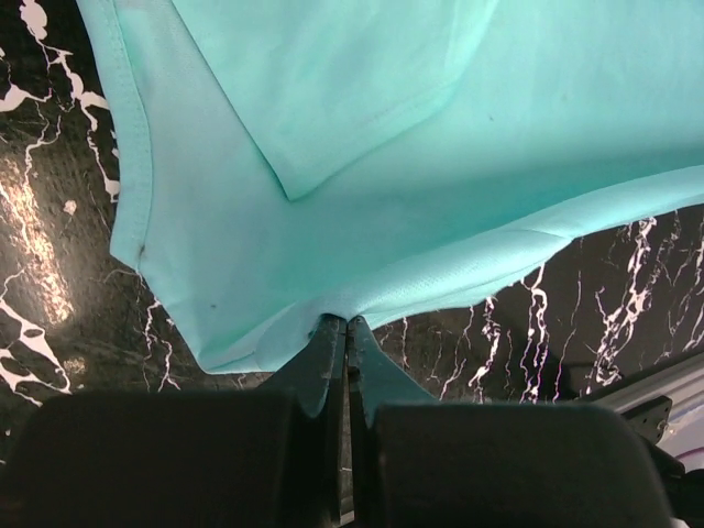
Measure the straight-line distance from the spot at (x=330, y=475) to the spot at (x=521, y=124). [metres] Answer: 0.278 m
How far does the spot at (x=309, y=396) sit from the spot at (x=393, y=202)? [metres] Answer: 0.200 m
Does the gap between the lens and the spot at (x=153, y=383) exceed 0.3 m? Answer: nope
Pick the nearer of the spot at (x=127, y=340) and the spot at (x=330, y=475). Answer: the spot at (x=330, y=475)
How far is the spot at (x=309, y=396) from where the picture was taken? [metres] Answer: 0.076 m
